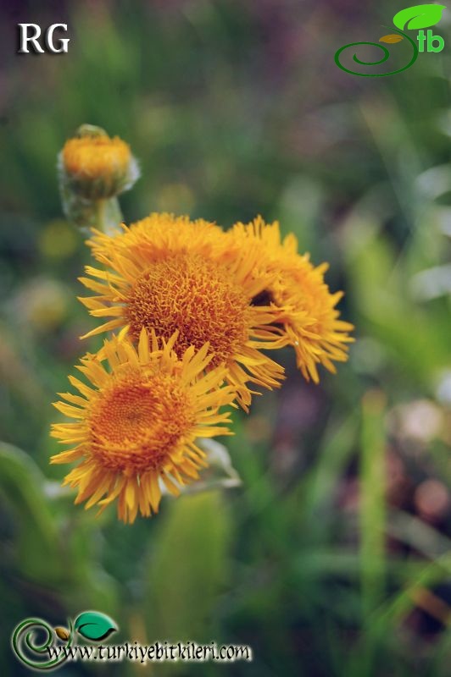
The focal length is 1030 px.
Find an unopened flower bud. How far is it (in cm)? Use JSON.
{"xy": [97, 164], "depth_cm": 19.5}
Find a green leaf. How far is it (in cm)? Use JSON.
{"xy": [188, 569], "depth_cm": 24.9}
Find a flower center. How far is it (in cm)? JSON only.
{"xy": [191, 305], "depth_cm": 17.6}
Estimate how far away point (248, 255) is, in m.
0.181
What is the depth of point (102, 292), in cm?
17.7
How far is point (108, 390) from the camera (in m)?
0.171
